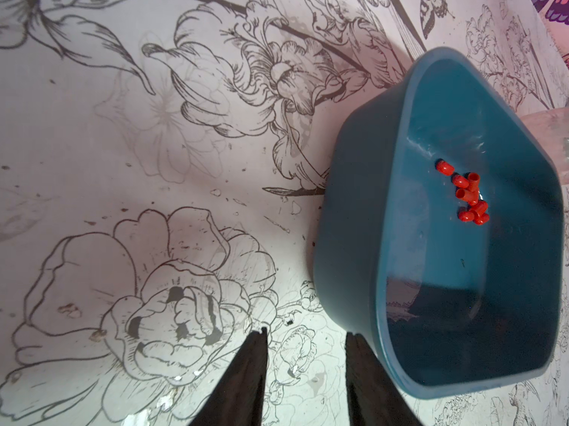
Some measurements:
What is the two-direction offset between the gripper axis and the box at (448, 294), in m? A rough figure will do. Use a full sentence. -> The gripper should go 0.13 m to the right and 0.09 m down.
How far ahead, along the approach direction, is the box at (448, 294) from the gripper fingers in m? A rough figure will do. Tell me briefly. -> 0.12 m forward.
